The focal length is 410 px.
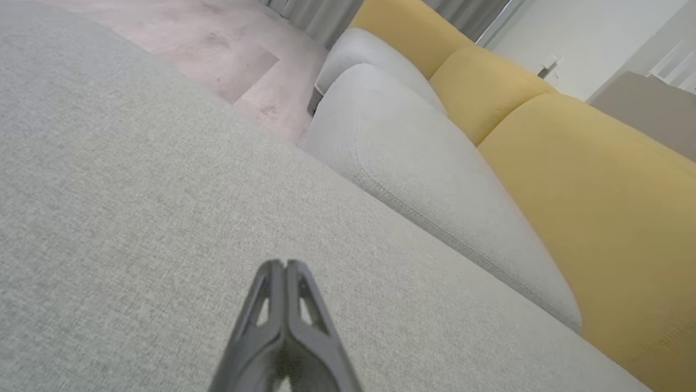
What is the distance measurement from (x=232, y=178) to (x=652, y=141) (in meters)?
1.169

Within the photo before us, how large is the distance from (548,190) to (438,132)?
34.9 cm

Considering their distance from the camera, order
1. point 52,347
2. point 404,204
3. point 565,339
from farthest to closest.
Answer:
point 404,204
point 565,339
point 52,347

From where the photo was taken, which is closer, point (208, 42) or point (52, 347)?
point (52, 347)

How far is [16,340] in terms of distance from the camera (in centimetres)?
12.2

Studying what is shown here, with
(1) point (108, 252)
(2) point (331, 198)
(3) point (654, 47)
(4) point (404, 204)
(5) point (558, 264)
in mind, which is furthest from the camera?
(3) point (654, 47)

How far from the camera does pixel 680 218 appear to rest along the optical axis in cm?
84.0

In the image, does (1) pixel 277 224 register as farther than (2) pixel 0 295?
Yes

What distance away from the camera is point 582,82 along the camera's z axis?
6.459 feet

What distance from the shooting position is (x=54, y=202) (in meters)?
0.175

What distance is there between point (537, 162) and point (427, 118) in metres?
0.394

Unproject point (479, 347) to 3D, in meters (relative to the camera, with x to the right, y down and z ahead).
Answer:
(0.100, 0.116, 0.318)

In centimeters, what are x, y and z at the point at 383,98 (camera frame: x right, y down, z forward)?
(8.3, -24.3, 108.6)

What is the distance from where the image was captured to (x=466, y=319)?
1.120 ft

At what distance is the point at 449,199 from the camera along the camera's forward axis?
72.7 centimetres

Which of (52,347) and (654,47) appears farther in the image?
(654,47)

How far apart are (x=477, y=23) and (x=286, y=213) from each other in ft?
11.902

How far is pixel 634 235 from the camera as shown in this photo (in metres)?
0.888

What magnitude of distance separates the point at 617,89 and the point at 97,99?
1958 mm

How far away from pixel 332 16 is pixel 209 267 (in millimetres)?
3567

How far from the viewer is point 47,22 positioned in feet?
1.048

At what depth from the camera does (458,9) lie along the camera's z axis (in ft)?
11.323

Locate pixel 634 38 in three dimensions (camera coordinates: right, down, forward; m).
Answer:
(1.128, -0.619, 1.840)
